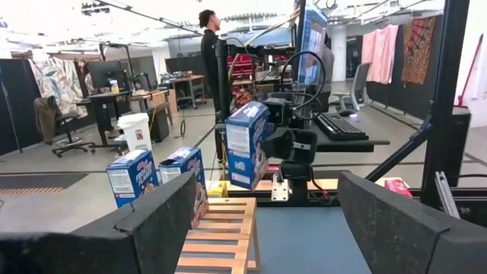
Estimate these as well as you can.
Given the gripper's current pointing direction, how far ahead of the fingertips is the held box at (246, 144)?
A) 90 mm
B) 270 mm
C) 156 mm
B

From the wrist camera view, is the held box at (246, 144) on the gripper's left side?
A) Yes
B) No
A

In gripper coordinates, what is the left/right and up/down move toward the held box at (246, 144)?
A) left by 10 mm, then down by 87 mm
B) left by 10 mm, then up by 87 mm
A

